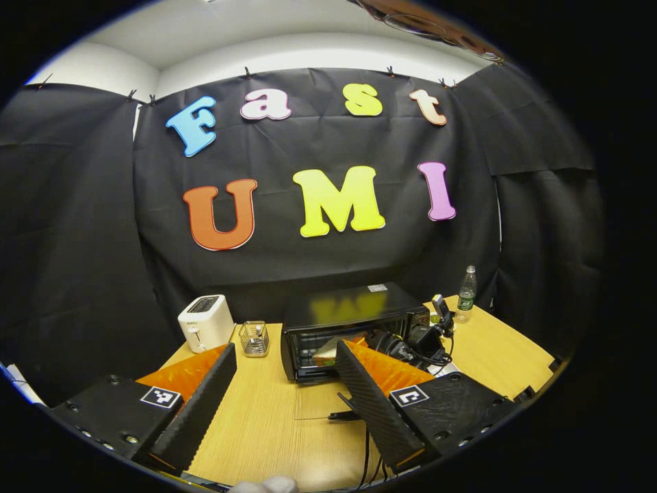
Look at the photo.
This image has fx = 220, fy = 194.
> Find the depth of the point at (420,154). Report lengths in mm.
810mm
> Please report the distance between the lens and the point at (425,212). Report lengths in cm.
83cm
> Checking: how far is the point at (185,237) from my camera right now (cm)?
70cm
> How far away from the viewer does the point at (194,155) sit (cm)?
68cm
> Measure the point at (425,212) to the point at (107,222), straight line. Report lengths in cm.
124cm
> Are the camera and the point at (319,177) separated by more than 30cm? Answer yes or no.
yes
